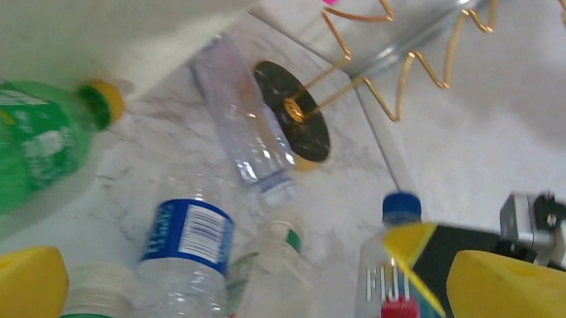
Prompt: Looking at the image, is the green plastic bottle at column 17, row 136 situated on the gripper's left or right?
Response: left

